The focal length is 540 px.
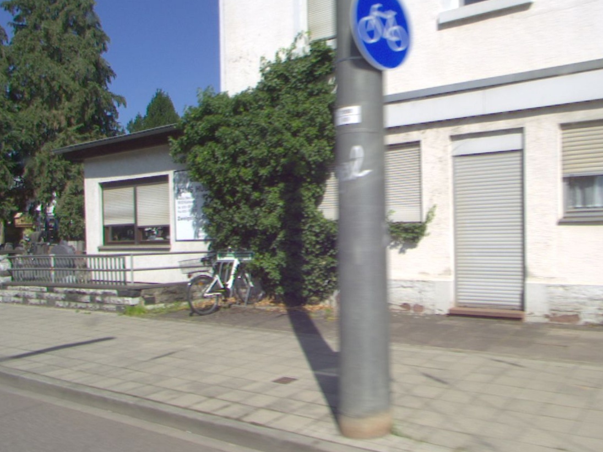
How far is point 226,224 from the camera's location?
411 inches

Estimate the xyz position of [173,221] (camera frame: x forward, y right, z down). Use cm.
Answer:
(1243, -281, -9)

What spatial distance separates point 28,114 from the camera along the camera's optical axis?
28.4 m

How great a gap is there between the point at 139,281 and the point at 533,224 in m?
9.23

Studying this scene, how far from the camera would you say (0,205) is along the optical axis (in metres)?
26.7

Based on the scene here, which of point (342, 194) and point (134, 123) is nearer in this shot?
point (342, 194)

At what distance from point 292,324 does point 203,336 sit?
402 centimetres

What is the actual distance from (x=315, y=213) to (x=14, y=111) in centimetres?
2808

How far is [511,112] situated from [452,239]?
6.76 ft

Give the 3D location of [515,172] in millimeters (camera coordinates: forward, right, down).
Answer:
(7709, 3163, -771)

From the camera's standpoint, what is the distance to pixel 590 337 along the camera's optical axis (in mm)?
6417

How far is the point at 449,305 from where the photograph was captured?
840 centimetres

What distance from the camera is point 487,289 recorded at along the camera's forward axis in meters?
8.01

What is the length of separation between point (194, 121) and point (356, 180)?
3.55 meters

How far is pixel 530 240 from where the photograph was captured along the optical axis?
7.56 meters

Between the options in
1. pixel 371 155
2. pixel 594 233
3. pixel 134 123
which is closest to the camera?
pixel 594 233

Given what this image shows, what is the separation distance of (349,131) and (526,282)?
387cm

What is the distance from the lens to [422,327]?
7.59m

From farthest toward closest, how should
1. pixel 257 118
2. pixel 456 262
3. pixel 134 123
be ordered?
pixel 134 123, pixel 257 118, pixel 456 262

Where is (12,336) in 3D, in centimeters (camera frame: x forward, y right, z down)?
(852, -426, 158)

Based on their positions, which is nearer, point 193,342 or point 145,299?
point 193,342

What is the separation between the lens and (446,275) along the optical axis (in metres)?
8.45

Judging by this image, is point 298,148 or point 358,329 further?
point 358,329
